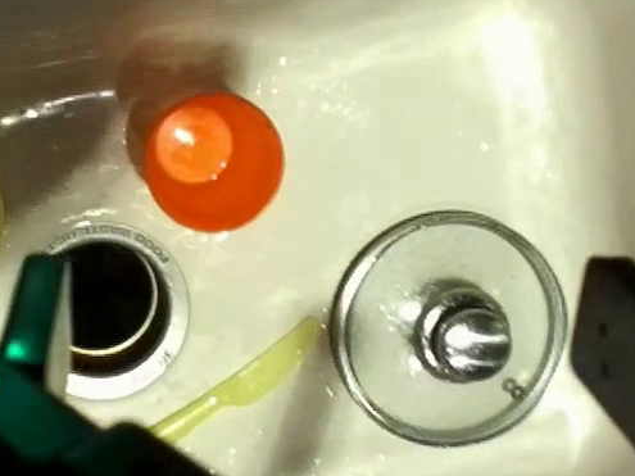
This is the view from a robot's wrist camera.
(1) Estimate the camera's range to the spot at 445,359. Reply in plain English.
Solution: Seen from the camera, the spot at 445,359 lies at a depth of 60.0 cm.
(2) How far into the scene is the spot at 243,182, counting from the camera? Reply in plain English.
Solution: From the viewpoint of this photo, the spot at 243,182 is 55.2 cm away.
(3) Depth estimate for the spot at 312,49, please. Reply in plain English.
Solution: Looking through the camera, the spot at 312,49 is about 58.9 cm away.
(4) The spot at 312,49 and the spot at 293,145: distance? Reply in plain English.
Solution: The straight-line distance between the spot at 312,49 and the spot at 293,145 is 6.1 cm.
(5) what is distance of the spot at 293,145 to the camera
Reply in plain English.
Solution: The spot at 293,145 sits 59.9 cm from the camera.
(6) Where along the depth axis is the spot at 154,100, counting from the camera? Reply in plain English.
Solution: Relative to the camera, the spot at 154,100 sits at a depth of 56.8 cm.
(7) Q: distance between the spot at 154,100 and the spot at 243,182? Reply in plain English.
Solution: A string stretched from the spot at 154,100 to the spot at 243,182 would measure 7.8 cm.
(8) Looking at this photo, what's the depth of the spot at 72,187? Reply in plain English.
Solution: In this image, the depth of the spot at 72,187 is roughly 56.4 cm.
